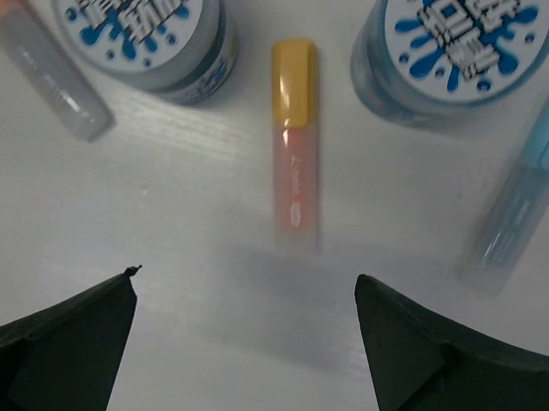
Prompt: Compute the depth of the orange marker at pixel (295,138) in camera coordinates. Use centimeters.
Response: roughly 21 cm

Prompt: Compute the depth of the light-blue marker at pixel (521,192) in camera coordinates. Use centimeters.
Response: roughly 20 cm

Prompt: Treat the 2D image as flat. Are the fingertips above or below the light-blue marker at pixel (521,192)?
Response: below

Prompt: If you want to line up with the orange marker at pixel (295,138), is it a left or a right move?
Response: right

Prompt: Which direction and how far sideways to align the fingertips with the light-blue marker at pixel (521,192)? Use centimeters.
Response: right: 15 cm

